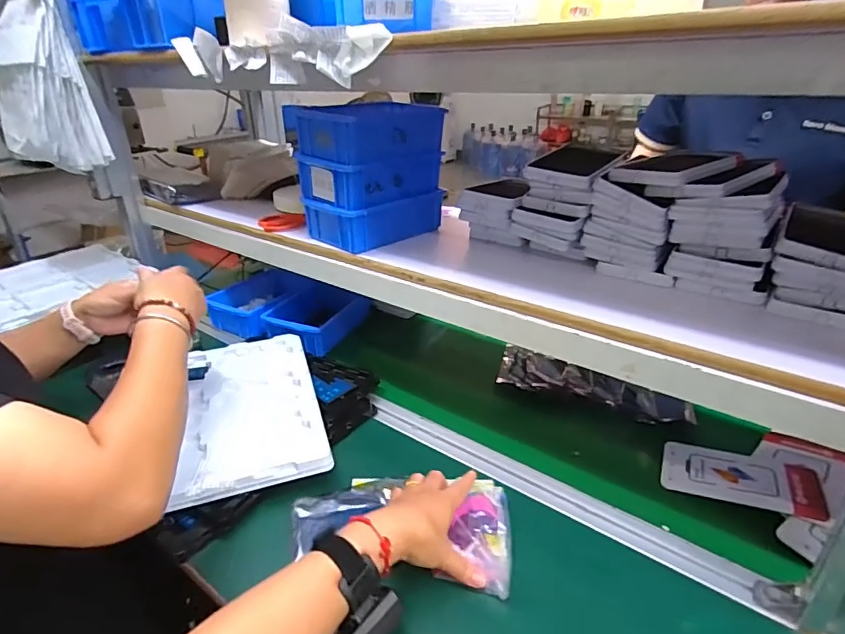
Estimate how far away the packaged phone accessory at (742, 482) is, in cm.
59.1
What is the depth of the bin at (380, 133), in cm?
69.0
